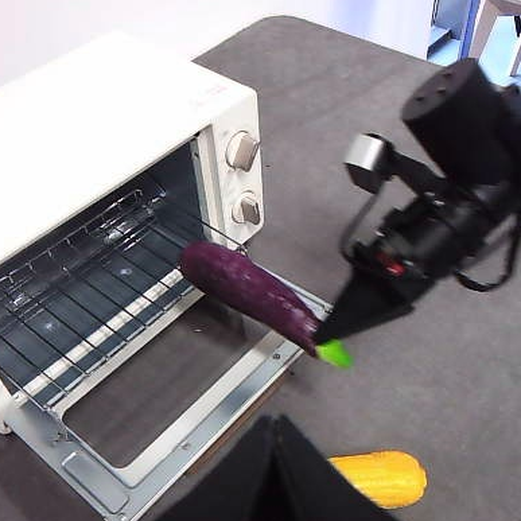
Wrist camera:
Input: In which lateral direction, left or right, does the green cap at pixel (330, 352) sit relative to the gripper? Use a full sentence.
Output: The lateral correction needed for the green cap at pixel (330, 352) is to the right.
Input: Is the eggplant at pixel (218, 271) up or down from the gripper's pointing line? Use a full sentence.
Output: To aim directly at the eggplant at pixel (218, 271), the end effector must shift, in its own frame, down.
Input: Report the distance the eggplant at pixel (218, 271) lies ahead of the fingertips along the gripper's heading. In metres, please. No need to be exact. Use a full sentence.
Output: The gripper's remaining advance to be level with the eggplant at pixel (218, 271) is 0.41 metres.
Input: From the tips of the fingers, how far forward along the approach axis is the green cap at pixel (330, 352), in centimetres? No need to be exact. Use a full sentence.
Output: The along-axis distance from the fingertips to the green cap at pixel (330, 352) works out to 37 centimetres.
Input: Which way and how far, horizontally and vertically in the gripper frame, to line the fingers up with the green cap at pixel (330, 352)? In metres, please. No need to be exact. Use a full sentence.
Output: The alignment correction needed for the green cap at pixel (330, 352) in the end effector's frame is 0.05 metres right and 0.14 metres down.
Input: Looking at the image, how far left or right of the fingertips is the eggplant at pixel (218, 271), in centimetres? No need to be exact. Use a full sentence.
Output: The side offset from the fingertips to the eggplant at pixel (218, 271) works out to 5 centimetres left.
